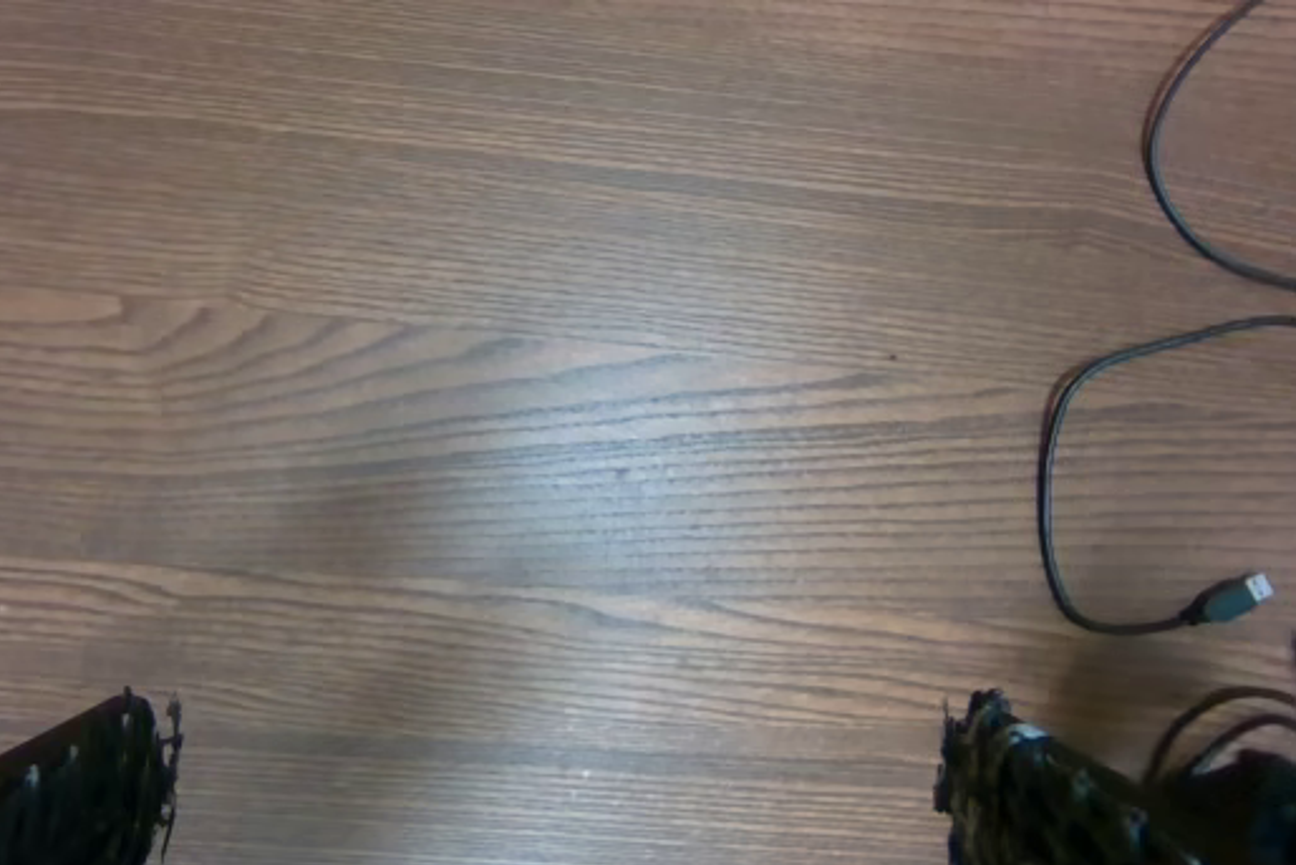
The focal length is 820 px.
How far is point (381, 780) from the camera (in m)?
0.37
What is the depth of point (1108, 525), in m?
0.42
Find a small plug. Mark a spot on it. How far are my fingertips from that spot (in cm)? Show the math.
Where the fingertips would meet: pixel (560, 745), depth ≈ 9.5 cm
Small plug: pixel (1234, 596), depth ≈ 42.0 cm
Ahead = object depth - fingertip depth = 42.0 - 9.5 = 32.5 cm
Right of the fingertips ≈ 34.6 cm
Down from the fingertips ≈ 3.9 cm
Distance = √(ahead² + right² + down²) = √(32.5² + 34.6² + 3.9²) = 47.6 cm
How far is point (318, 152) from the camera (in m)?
0.40
